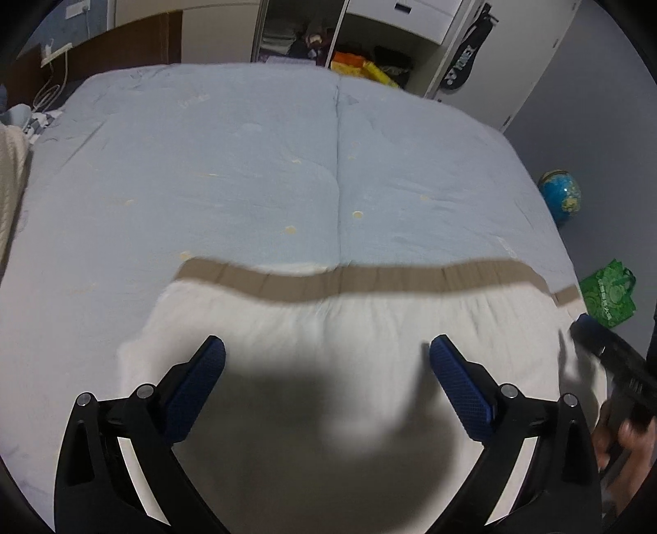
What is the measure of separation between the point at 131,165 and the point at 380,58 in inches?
61.41

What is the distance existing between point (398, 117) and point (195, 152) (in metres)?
0.42

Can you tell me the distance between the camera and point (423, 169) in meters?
0.39

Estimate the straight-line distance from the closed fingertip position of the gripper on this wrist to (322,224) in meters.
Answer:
0.17

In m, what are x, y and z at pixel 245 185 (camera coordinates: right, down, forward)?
(-0.099, -0.100, 0.277)

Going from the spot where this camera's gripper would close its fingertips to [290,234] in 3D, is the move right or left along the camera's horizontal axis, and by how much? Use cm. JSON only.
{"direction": "left", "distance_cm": 3.9}

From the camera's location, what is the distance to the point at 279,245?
0.810 ft

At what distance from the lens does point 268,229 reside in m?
0.25

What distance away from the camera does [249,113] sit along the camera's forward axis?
0.36 metres

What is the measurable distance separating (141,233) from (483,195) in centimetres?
53.4

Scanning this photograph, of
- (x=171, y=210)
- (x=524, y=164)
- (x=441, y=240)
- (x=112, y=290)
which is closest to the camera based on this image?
(x=112, y=290)

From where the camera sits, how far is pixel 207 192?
261 mm

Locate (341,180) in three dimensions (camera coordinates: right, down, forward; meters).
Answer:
(0.017, -0.119, 0.319)

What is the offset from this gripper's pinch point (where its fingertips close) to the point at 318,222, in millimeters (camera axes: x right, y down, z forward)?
(-11, -88, 143)

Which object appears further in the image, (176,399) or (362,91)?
(362,91)

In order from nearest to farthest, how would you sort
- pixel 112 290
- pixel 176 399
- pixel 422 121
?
pixel 176 399
pixel 112 290
pixel 422 121

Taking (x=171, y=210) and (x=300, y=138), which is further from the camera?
(x=300, y=138)

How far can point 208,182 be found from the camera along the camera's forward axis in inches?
10.54

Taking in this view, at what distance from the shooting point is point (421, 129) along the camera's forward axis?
0.46 meters

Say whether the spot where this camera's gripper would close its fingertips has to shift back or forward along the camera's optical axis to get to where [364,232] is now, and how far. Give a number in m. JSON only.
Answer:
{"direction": "forward", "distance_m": 0.151}

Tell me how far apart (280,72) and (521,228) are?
65.1 cm

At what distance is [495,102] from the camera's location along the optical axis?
1276 millimetres

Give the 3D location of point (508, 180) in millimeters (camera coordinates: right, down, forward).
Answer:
(433, -215, 465)

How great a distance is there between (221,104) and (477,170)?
533 millimetres

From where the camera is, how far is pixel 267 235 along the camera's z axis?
0.25 meters

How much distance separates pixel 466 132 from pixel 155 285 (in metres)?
0.73

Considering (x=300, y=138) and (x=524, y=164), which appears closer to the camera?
(x=300, y=138)
